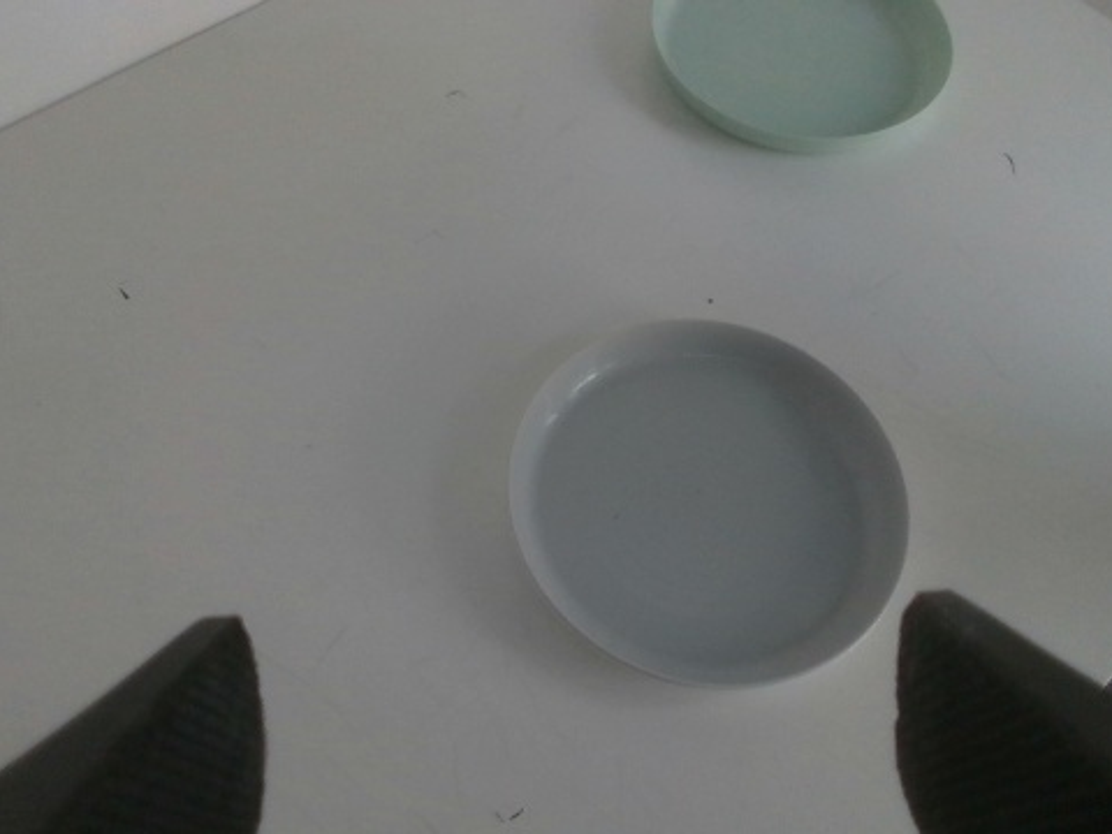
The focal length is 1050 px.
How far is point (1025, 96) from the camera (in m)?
0.678
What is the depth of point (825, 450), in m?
0.531
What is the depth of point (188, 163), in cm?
61.2
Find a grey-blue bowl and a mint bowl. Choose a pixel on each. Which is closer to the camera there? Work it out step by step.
Grey-blue bowl: at (712, 496), depth ≈ 50.8 cm
Mint bowl: at (805, 59), depth ≈ 68.7 cm
Compare the depths: 50.8 < 68.7
Closer: grey-blue bowl
